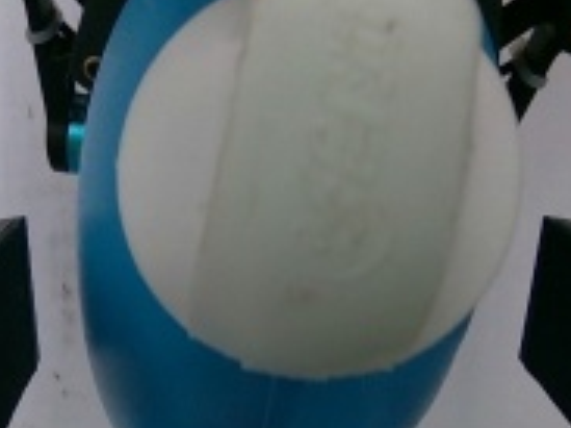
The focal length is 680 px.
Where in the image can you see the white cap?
(319, 167)

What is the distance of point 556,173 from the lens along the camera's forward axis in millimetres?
295

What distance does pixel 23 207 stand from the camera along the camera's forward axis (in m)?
0.280

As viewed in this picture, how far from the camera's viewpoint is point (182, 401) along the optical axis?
0.087 meters

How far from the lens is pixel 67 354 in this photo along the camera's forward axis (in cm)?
28.0
